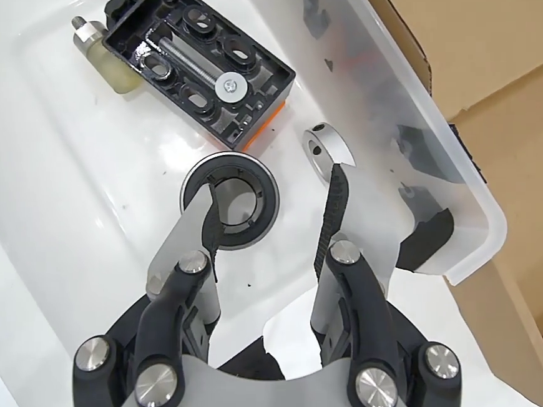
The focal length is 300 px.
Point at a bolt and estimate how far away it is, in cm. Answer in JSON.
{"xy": [102, 52], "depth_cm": 19.7}
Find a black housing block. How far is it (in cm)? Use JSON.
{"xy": [200, 77], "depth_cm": 18.4}
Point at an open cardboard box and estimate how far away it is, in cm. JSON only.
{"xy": [520, 18], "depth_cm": 18.0}
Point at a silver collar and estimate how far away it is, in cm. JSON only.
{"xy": [326, 148], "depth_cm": 18.1}
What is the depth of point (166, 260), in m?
0.096
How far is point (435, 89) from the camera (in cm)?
17.3
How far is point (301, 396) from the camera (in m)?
0.060
